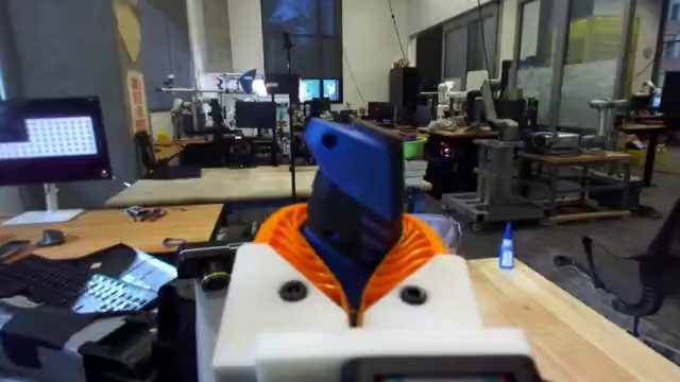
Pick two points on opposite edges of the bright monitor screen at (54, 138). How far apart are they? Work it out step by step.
Physical size ~ 34.6 cm
Opposite edges: (53, 97), (56, 180)
Size in the image = sqrt((56 - 53)**2 + (180 - 97)**2) = 83 px
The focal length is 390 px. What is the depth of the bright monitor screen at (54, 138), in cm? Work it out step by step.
Depth = focal length * physical size / size in the image = 390 * 34.6 / 83 = 162.6 cm
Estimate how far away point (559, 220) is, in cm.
382.1
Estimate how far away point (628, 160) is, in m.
3.816
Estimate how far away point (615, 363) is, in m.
0.621
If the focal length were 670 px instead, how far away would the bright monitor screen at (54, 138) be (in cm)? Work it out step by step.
Depth = focal length * physical size / size in the image = 670 * 34.6 / 83 = 279.3 cm
